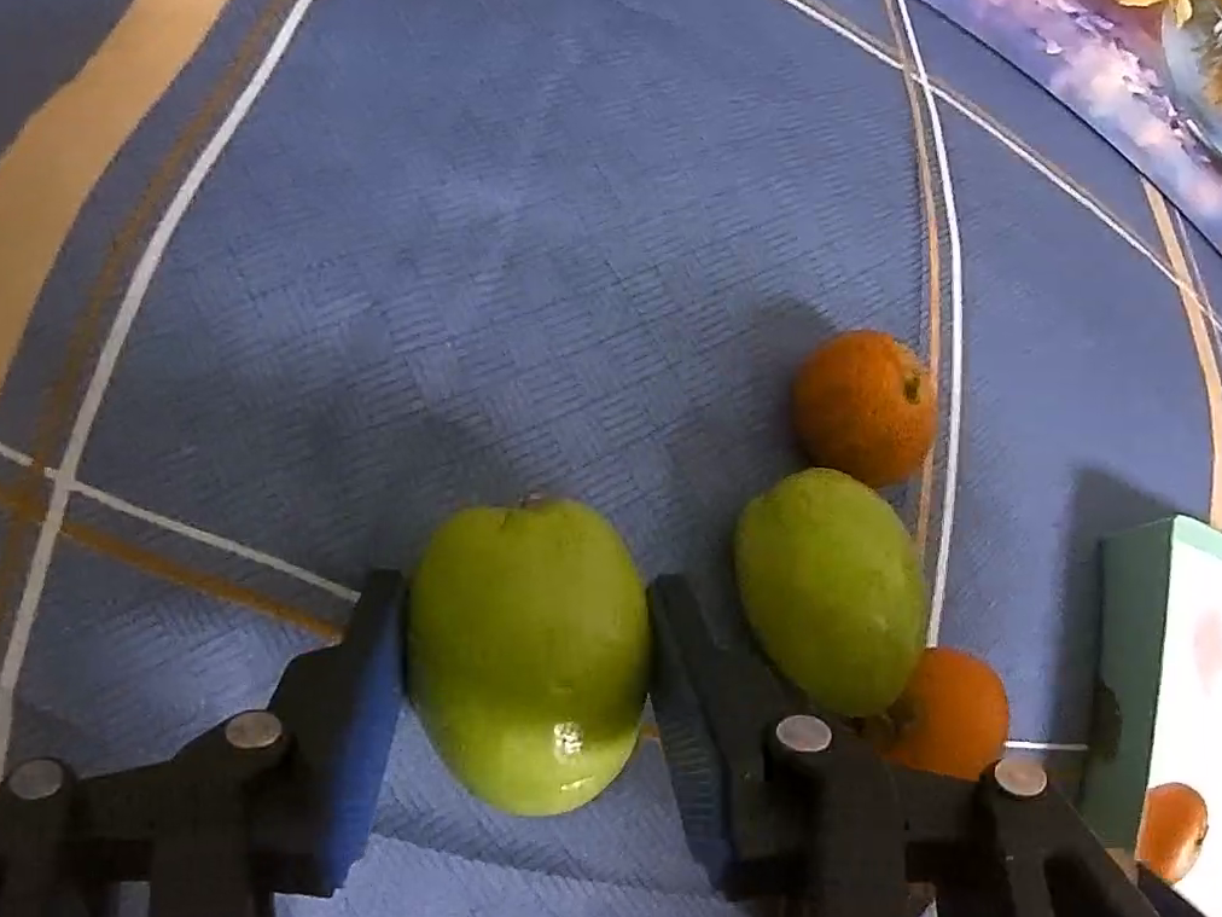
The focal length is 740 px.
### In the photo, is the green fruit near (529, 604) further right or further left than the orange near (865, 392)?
Left

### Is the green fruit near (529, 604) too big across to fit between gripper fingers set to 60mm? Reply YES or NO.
NO

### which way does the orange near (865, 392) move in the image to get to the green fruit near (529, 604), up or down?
Down

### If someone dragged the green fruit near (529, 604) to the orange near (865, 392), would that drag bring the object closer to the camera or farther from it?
Farther

